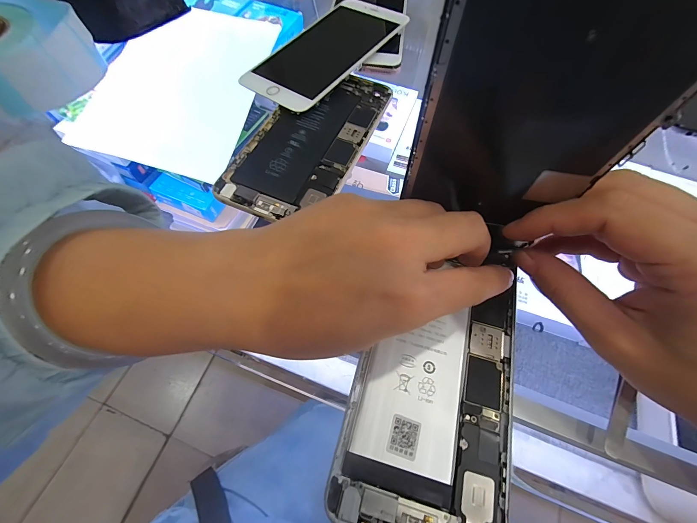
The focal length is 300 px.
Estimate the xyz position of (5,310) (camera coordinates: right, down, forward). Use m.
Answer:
(-0.122, 0.018, 0.106)

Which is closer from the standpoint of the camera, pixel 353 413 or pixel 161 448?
pixel 353 413

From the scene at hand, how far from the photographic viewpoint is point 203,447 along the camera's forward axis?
95.0 centimetres

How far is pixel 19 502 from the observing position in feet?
2.70

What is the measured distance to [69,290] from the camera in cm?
11.7

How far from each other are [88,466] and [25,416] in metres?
1.04

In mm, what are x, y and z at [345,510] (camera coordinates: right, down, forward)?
(-1, 104, 124)

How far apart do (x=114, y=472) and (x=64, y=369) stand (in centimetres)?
102.3

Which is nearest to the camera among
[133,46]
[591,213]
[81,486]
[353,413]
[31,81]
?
[591,213]

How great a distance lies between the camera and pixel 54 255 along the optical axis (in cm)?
11.9

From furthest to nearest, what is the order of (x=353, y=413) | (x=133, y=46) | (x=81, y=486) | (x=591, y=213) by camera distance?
1. (x=81, y=486)
2. (x=133, y=46)
3. (x=353, y=413)
4. (x=591, y=213)

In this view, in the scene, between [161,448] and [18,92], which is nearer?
[18,92]

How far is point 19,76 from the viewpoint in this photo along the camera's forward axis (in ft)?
0.69

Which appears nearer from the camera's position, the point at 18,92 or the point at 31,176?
the point at 31,176

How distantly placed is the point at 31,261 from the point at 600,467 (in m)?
0.58

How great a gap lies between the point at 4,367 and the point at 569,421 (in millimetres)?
255

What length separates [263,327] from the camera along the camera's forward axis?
11.7 centimetres

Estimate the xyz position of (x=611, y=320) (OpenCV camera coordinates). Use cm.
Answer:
(11.0, 2.5, 12.5)

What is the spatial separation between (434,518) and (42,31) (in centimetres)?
39.0

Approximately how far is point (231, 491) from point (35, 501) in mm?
905

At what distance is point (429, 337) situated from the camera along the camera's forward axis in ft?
0.53

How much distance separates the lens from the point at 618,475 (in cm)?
37.8

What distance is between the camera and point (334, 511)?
124 mm
